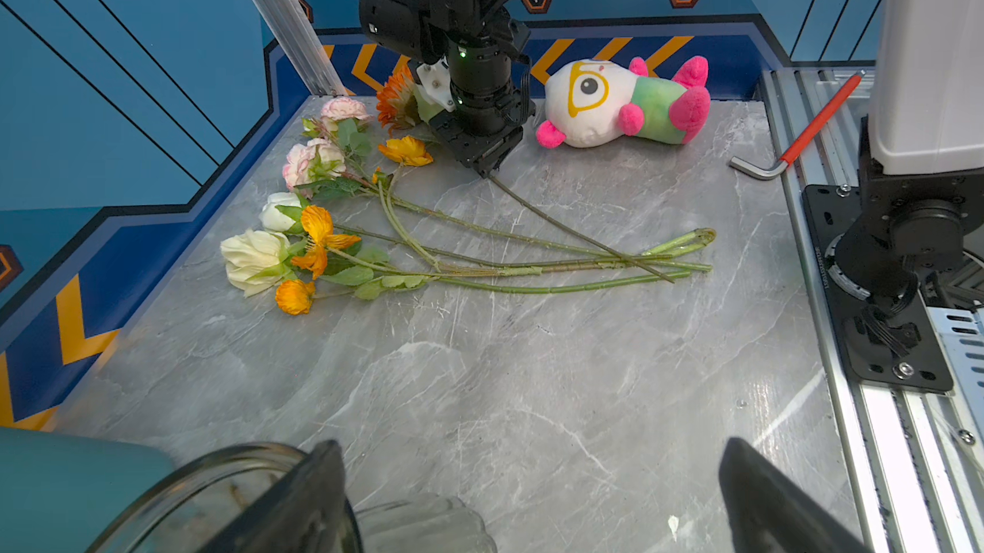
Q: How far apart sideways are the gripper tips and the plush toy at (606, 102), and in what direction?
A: Right: 90 millimetres
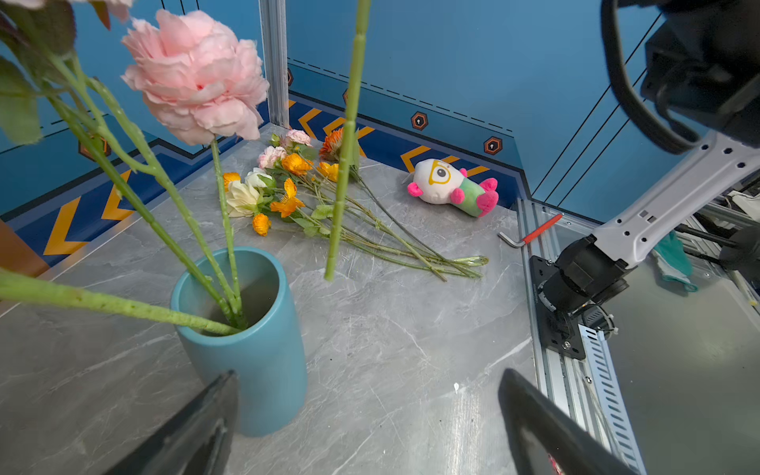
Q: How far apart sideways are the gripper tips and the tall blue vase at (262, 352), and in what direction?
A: Left: 72 millimetres
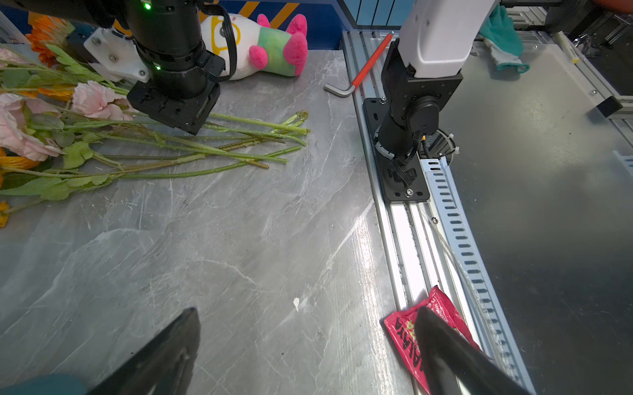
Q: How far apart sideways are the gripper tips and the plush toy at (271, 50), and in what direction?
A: Left: 57 millimetres
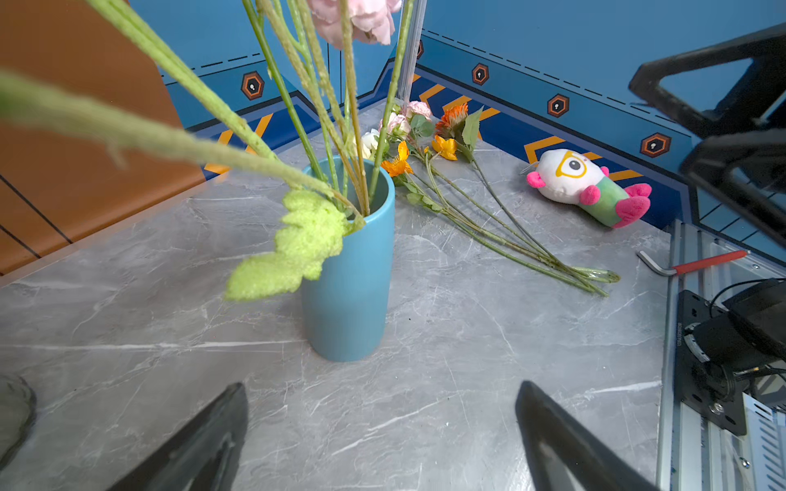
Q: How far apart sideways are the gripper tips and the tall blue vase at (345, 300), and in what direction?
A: Left: 30 millimetres
